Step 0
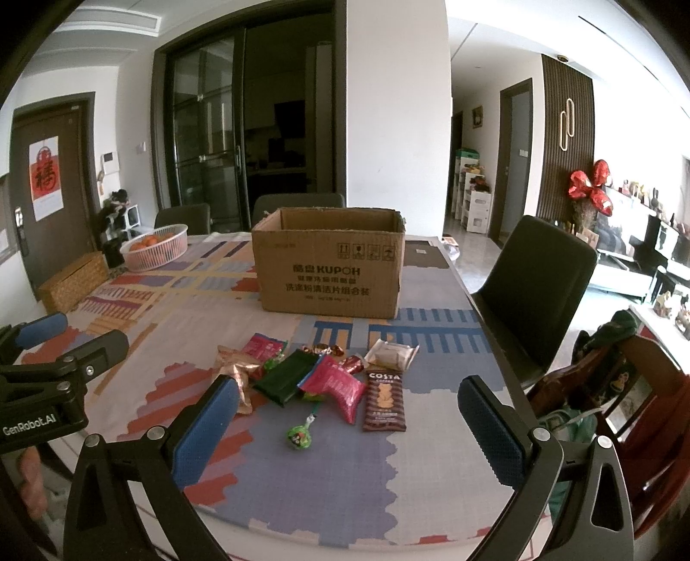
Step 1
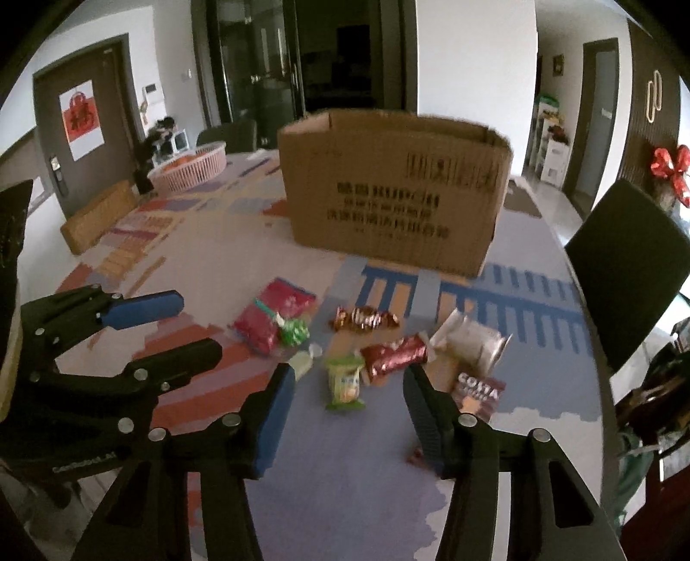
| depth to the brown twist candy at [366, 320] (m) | 0.233 |
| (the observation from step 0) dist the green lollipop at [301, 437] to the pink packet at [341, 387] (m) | 0.071 |
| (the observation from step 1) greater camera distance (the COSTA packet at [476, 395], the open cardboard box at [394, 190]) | open cardboard box |
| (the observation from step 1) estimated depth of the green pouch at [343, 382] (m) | 0.193 |
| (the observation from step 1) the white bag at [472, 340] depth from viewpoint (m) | 0.198 |
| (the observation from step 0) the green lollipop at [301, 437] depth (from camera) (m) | 0.235 |
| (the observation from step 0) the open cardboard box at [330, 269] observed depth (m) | 0.400 |
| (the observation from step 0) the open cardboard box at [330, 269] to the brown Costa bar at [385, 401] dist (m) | 0.210 |
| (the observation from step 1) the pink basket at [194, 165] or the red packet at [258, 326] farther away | pink basket |
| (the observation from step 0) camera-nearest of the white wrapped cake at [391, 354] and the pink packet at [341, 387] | pink packet |
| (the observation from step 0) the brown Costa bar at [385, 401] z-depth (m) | 0.288 |
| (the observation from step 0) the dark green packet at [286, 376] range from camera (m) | 0.300 |
